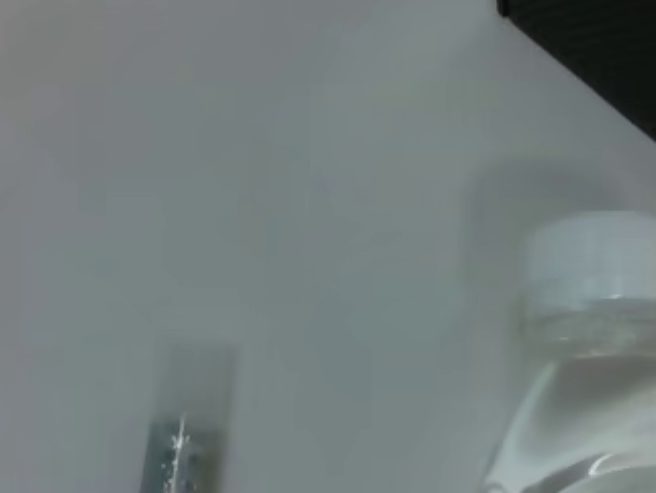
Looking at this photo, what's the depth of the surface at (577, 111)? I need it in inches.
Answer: approx. 10.7 inches
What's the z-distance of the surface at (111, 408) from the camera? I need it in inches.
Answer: approx. 10.5 inches
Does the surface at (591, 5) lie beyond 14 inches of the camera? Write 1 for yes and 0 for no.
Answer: 0
